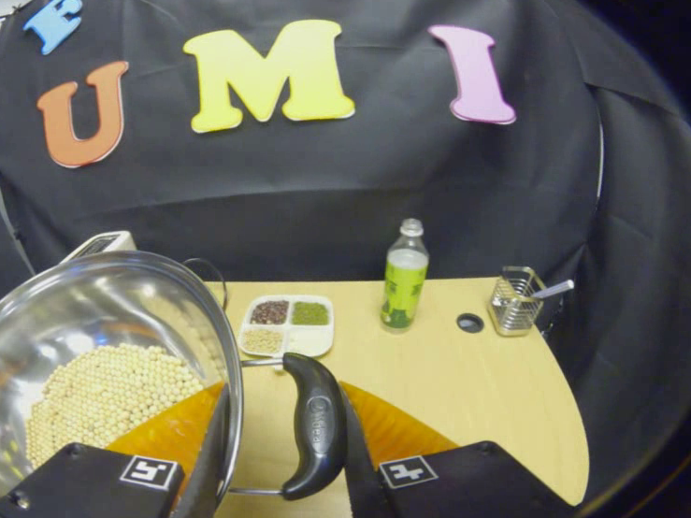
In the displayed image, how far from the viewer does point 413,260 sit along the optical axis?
0.44m

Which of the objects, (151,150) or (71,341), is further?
(151,150)

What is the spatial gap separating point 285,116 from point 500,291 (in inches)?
23.34

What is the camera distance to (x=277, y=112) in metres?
0.58

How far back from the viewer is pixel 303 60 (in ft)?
1.71

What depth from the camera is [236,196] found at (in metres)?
0.65

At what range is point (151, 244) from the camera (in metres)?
0.68

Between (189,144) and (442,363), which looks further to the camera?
(189,144)

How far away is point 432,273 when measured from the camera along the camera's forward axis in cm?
78.7

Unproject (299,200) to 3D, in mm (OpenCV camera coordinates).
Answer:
(-101, -153, 673)

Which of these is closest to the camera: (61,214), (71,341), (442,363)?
(71,341)

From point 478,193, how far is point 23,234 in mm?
1286

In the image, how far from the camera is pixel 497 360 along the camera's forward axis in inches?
17.52

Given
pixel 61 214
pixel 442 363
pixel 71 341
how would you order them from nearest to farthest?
pixel 71 341 < pixel 442 363 < pixel 61 214

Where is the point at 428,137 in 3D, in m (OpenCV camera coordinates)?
(0.202, -0.306, 0.617)

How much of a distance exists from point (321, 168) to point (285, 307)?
35.0 centimetres

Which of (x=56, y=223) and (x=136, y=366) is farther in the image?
(x=56, y=223)

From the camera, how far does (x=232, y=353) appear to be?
0.405 feet

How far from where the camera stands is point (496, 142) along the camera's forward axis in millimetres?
618

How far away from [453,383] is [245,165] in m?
0.64

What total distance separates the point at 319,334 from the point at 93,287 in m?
0.37

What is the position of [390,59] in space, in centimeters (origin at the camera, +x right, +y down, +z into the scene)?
(13.2, -49.4, 52.2)
